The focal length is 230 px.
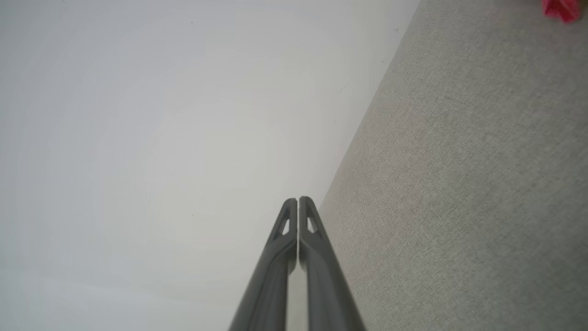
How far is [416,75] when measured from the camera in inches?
10.31

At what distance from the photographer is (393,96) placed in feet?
0.992

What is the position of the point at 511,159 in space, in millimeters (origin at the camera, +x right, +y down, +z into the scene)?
(140, -4, 139)

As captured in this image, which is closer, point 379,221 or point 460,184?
point 460,184

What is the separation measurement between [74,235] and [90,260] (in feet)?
0.302

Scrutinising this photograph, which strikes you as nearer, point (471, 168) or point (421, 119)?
point (471, 168)

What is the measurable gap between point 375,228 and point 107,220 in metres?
0.664

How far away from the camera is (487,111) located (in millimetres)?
161

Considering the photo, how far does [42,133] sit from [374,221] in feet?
2.300

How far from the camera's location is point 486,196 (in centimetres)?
14.9

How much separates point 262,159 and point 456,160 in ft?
1.410

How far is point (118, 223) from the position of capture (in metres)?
0.585

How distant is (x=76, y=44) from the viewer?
421 mm

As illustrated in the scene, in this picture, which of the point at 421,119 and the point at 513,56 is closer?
the point at 513,56

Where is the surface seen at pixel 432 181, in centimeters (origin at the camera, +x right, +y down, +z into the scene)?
(12.2, 1.4, 19.6)

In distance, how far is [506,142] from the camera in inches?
5.66

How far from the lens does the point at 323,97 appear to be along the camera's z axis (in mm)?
506
